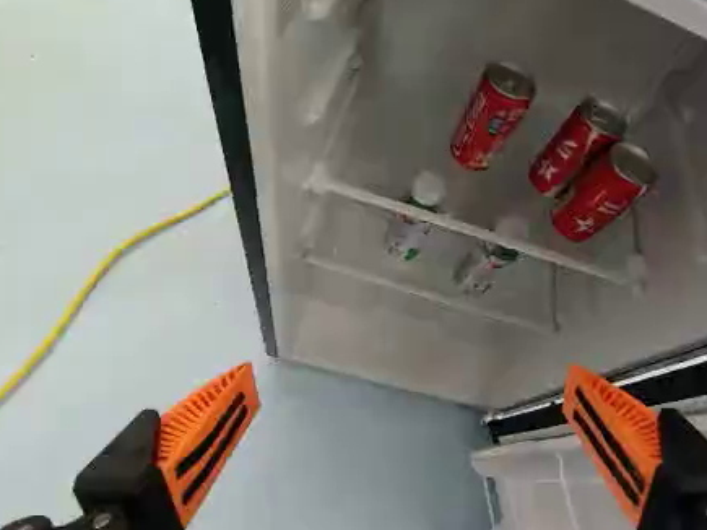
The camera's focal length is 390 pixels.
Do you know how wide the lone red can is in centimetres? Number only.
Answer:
5.3
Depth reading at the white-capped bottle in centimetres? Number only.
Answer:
54.3
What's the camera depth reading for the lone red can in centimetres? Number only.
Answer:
39.2
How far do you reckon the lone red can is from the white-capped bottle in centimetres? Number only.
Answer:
20.3
